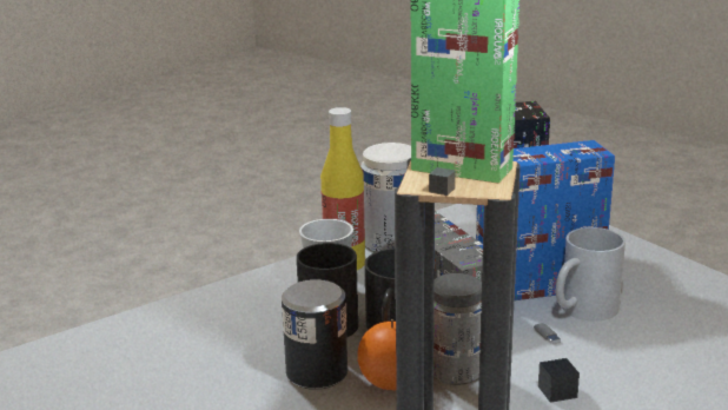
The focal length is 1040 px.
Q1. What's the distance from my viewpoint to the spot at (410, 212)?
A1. 95 cm or so.

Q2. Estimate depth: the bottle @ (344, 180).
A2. It's roughly 142 cm from the lens.

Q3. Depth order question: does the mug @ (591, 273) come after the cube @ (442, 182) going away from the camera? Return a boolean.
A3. true

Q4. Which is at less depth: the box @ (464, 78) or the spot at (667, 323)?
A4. The nearer one is the box @ (464, 78).

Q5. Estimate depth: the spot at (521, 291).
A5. Its depth is about 139 cm.

